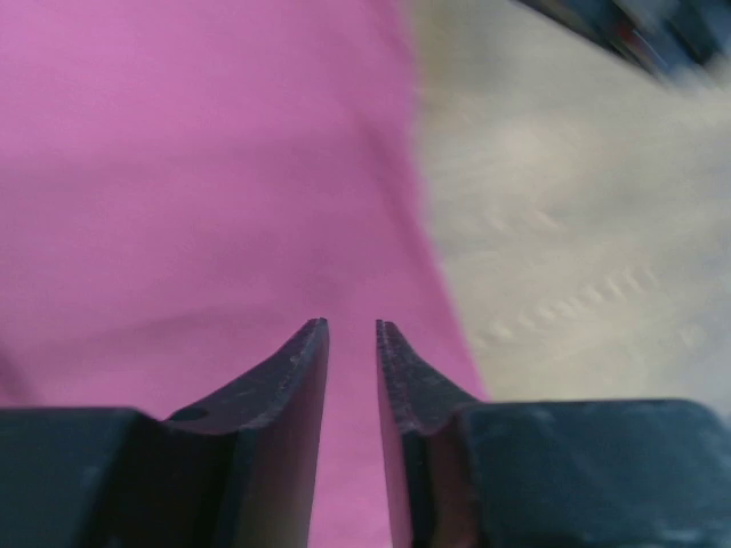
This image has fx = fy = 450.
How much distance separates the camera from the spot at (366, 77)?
approx. 8.3 in
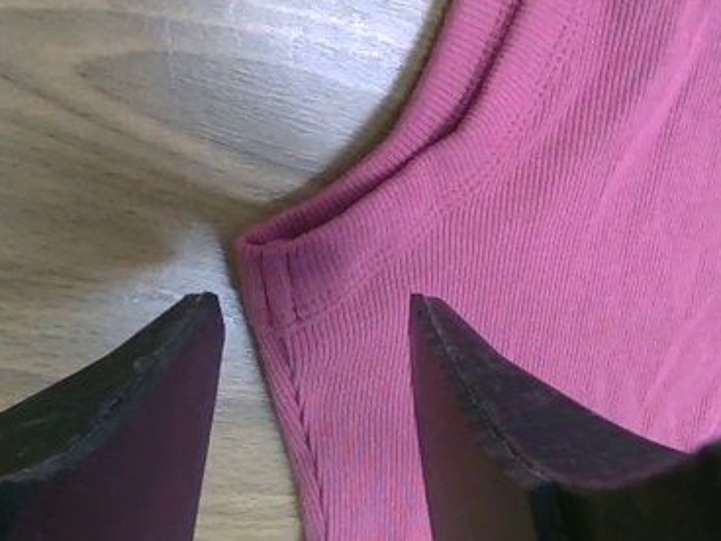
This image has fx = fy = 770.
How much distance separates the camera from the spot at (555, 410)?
approx. 3.5 in
